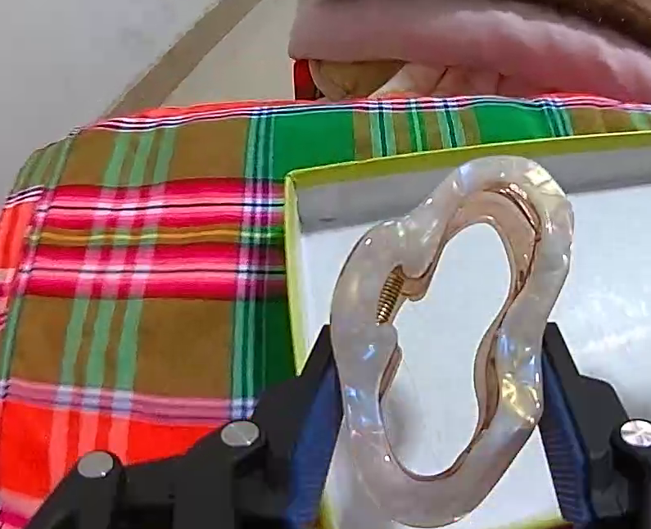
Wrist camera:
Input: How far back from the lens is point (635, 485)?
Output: Approximately 6.3 centimeters
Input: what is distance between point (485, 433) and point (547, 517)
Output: Approximately 6.9 centimeters
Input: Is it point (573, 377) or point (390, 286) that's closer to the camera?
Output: Point (573, 377)
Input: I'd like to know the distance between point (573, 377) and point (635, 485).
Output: Approximately 2.9 centimeters
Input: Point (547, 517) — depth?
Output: Approximately 13.1 centimeters
